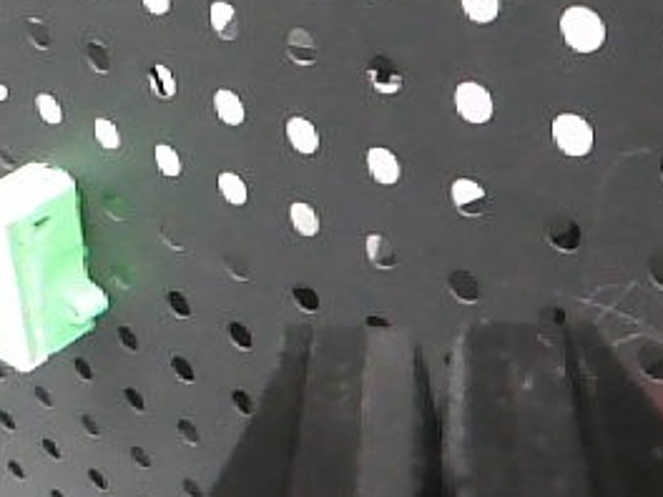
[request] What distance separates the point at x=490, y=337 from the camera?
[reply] Its depth is about 10.4 centimeters.
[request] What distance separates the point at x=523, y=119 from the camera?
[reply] Its depth is about 18.1 centimeters.
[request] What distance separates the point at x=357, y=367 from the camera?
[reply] Its depth is about 10.4 centimeters.
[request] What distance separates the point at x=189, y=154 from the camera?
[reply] Its depth is about 23.1 centimeters.
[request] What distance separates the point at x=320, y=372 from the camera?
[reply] Its depth is about 10.3 centimeters.
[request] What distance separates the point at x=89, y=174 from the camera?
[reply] Its depth is about 25.2 centimeters.
